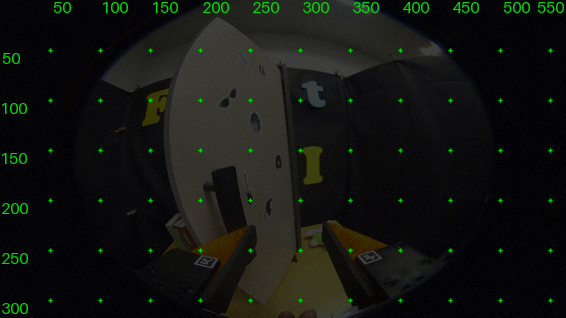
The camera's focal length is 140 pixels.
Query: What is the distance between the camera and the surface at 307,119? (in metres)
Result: 1.051 metres.
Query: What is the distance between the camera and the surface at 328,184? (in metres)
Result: 1.177 metres.
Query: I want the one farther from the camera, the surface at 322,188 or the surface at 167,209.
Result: The surface at 322,188.
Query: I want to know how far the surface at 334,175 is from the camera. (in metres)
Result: 1.177 metres.
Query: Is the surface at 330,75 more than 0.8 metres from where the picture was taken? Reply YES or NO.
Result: YES.
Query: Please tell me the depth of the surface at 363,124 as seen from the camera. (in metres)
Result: 0.999 metres.
